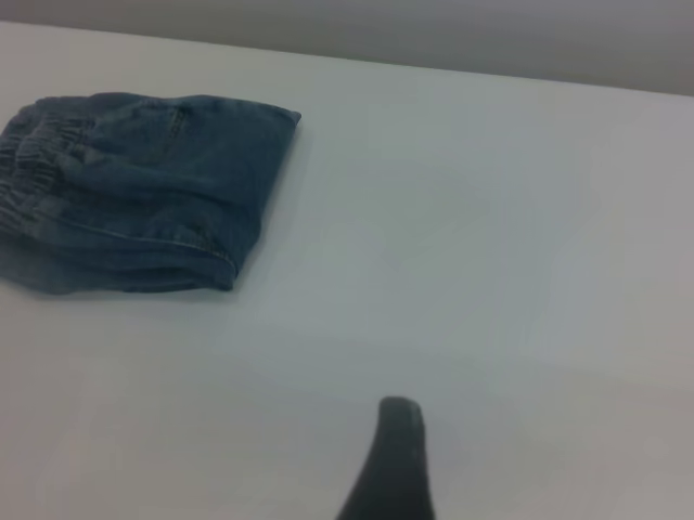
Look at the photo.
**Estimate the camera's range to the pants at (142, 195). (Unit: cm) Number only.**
48.6

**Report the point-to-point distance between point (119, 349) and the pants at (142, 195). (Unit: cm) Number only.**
11.3

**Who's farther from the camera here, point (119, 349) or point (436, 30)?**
point (436, 30)

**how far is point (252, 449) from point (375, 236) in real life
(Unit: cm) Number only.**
20.7

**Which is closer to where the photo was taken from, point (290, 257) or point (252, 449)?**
point (252, 449)

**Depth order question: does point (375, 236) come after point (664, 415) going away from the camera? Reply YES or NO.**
YES

